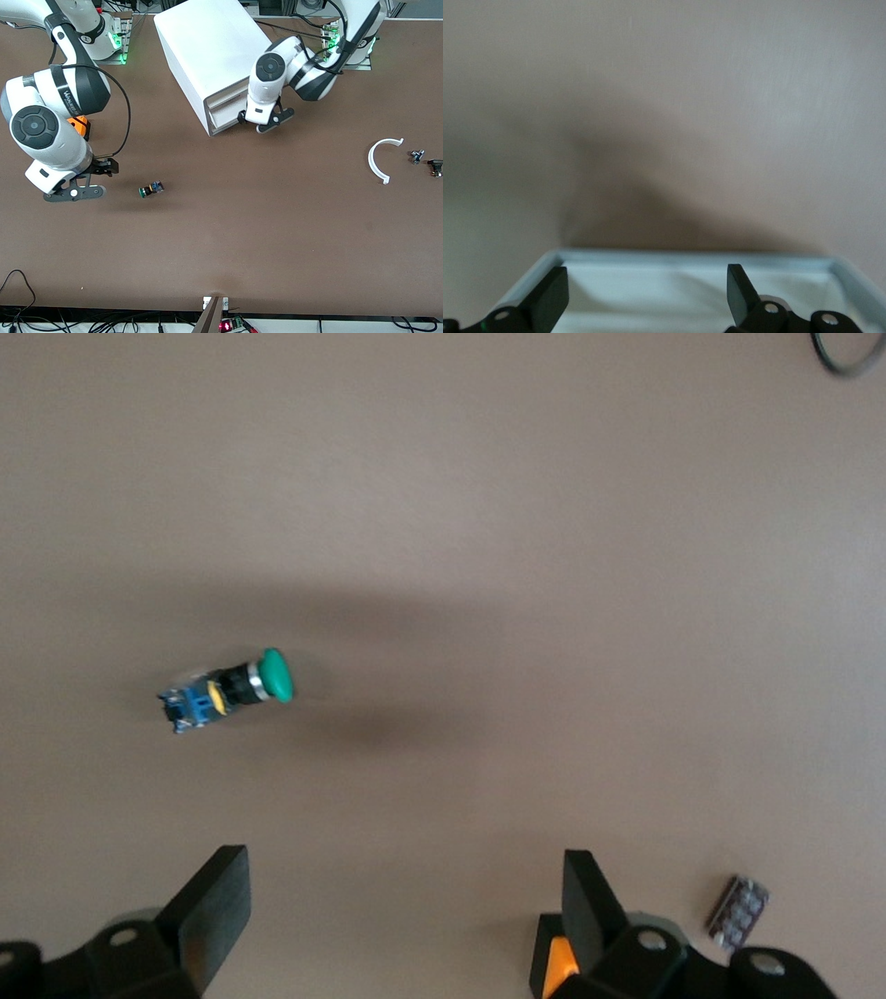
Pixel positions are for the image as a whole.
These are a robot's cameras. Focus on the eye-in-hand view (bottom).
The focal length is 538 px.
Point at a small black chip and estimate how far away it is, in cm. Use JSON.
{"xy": [737, 907], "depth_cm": 47.6}
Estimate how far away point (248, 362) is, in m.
0.34
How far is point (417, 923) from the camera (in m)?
0.45
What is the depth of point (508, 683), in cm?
41.4
